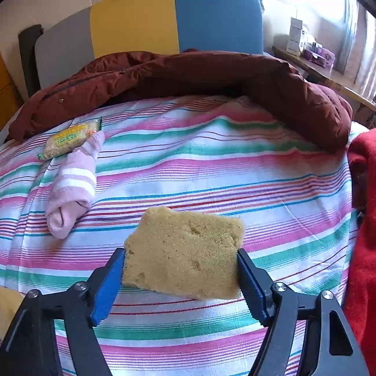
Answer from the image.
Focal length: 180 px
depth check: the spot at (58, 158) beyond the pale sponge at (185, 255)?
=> Yes
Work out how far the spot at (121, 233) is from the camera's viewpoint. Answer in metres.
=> 0.153 m
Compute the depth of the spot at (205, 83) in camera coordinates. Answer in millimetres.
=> 263 mm
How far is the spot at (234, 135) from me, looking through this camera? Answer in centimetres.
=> 22.8 cm
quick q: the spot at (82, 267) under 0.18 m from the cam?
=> Yes
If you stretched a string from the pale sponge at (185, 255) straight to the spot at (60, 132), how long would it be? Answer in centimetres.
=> 26.5 cm
